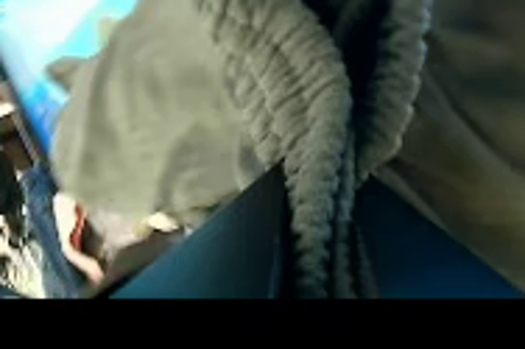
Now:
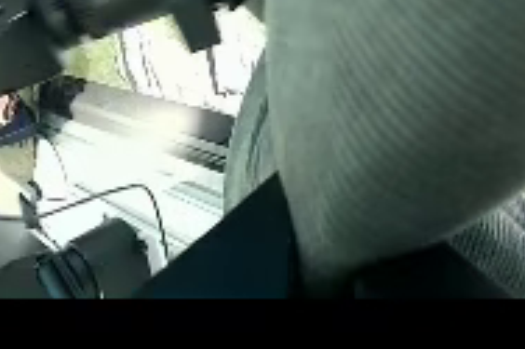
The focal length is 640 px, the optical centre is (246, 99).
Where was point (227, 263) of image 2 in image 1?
on the gripper
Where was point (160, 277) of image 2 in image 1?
on the gripper
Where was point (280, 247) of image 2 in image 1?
on the gripper
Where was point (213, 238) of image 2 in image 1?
on the gripper
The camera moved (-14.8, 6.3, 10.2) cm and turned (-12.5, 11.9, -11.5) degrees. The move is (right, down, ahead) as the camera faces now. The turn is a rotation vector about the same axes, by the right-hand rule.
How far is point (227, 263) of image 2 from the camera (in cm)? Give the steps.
Match in image 1: it moves with the camera, so can't triangulate
Depth ≈ 10.9 cm
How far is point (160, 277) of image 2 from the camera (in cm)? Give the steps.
Match in image 1: it moves with the camera, so can't triangulate
Depth ≈ 10.5 cm
